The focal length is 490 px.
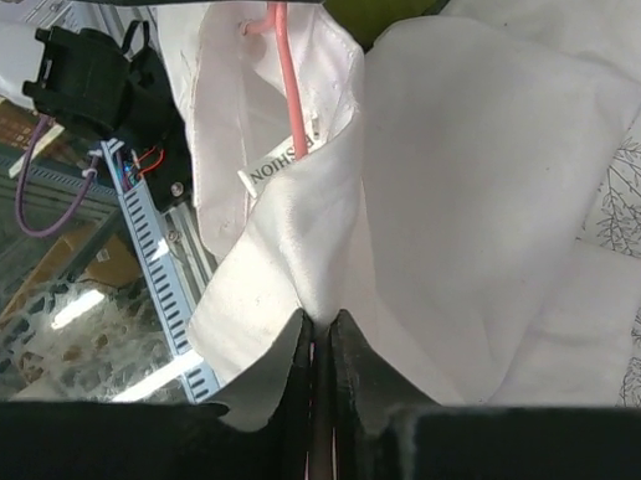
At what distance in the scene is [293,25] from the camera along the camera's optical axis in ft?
0.611

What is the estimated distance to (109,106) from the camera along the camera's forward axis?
1.451ft

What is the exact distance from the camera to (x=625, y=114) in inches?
13.61

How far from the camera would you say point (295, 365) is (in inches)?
3.72

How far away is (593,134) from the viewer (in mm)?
341

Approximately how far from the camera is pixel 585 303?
0.350 metres

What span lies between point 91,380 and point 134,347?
0.242 feet

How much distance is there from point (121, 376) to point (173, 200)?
0.200 metres

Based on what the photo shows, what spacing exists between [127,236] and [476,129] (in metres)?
0.391

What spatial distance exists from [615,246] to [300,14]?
0.961 feet

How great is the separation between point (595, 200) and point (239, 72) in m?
0.286

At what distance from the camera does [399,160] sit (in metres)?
0.427

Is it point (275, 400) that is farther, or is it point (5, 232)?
point (5, 232)

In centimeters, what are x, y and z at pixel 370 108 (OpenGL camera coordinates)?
(4.3, 11.3, -42.0)

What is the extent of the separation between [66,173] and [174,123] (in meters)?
0.190

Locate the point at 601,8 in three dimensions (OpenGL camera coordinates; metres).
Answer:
(0.211, 0.174, -0.363)

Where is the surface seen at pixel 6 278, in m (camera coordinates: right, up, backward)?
(-0.411, -0.051, -0.634)

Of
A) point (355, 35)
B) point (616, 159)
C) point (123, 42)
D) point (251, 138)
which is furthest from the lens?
point (123, 42)

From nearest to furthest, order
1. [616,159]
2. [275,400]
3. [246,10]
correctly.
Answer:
[275,400]
[246,10]
[616,159]

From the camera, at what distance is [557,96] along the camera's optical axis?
0.352 meters

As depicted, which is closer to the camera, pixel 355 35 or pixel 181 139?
pixel 355 35

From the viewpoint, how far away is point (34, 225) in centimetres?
62.7

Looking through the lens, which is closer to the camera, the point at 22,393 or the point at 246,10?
the point at 246,10
